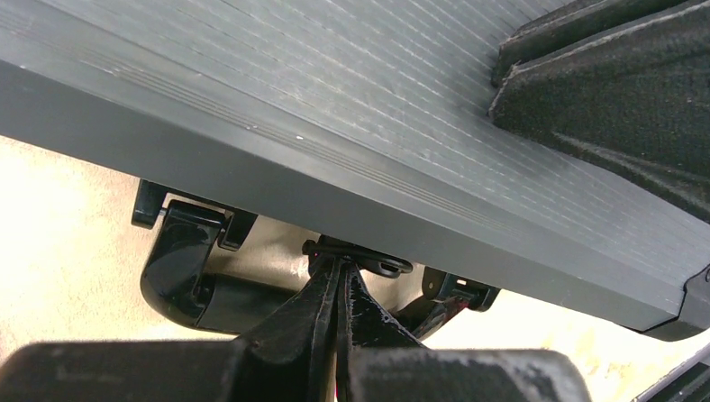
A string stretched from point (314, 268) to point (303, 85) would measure 10.2 centimetres.
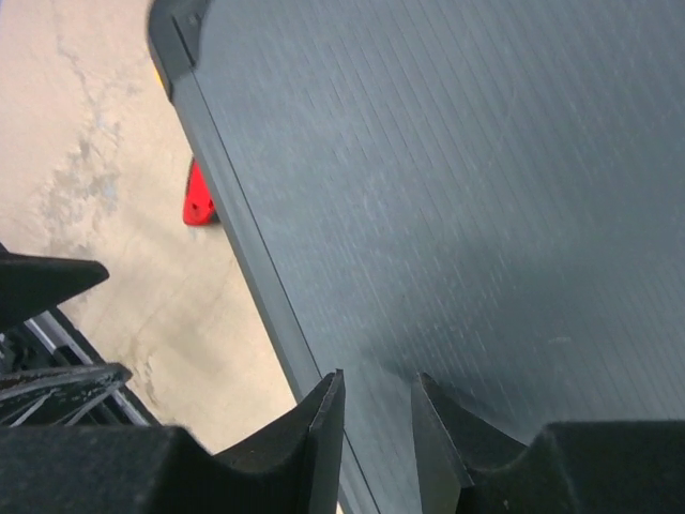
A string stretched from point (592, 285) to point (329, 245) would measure 9.4 centimetres.
